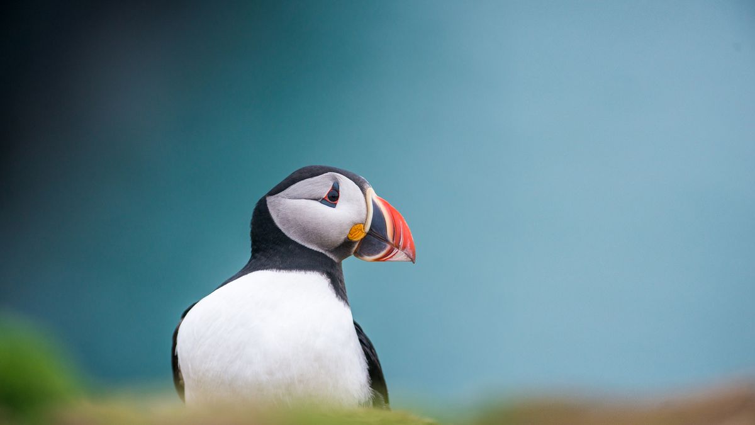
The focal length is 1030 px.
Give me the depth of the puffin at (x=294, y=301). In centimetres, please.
Somewhere near 56.8 centimetres.
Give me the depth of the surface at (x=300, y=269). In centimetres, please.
Somewhere near 59.1 centimetres.
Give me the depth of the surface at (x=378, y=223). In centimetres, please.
Somewhere near 60.7 centimetres.
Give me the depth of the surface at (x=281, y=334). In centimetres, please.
Somewhere near 55.3 centimetres.
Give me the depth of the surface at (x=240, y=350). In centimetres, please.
Somewhere near 55.2 centimetres.
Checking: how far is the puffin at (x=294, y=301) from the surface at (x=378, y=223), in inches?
My estimate is 2.9 inches.
